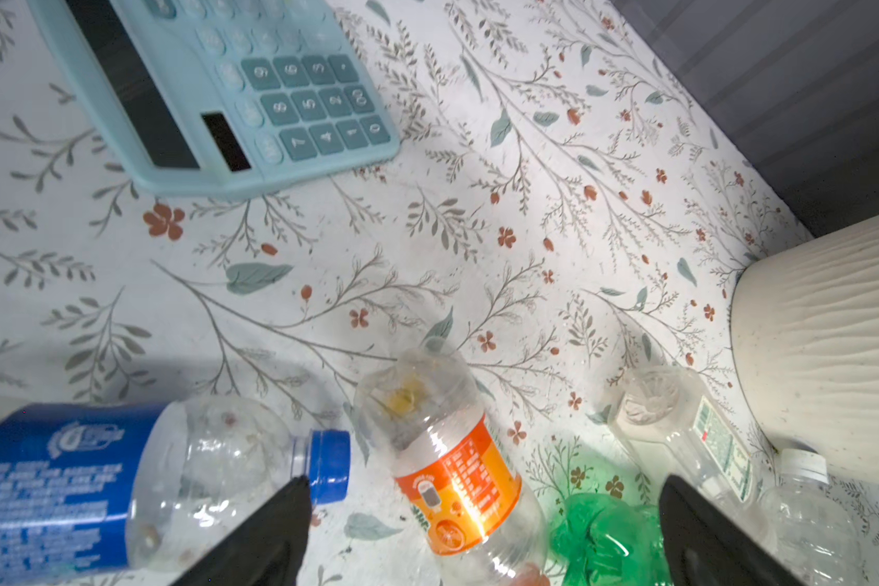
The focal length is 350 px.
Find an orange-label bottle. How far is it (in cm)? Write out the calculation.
Pixel: (464, 491)
Endpoints: (423, 515), (508, 464)
Span in the image = sqrt((508 - 423)^2 + (515 - 464)^2) = 99 px
Actual span ≈ 4.5 cm
Depth = focal length * actual span / span in the image = 350 * 4.5 / 99 = 15.9 cm
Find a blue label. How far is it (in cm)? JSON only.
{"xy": [77, 528], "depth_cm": 11.2}
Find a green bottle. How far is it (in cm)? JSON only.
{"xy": [606, 539], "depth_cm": 19.9}
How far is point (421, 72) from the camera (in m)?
0.276
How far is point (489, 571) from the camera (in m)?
0.168
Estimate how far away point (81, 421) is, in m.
0.125
